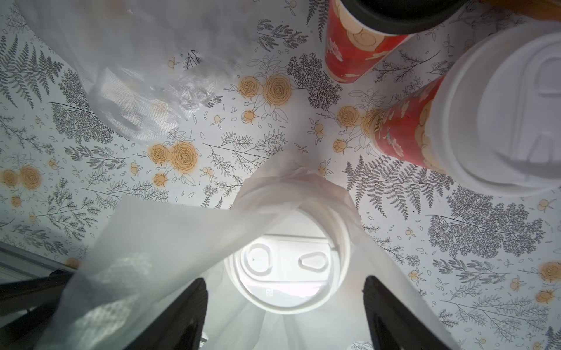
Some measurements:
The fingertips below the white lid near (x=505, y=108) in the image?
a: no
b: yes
b
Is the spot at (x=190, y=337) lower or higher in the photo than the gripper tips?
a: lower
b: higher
a
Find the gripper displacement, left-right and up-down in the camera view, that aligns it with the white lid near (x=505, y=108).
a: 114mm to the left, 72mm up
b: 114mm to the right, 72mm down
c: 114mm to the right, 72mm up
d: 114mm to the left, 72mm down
c
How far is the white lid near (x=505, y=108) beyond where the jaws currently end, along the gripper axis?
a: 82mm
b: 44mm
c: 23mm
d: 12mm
b
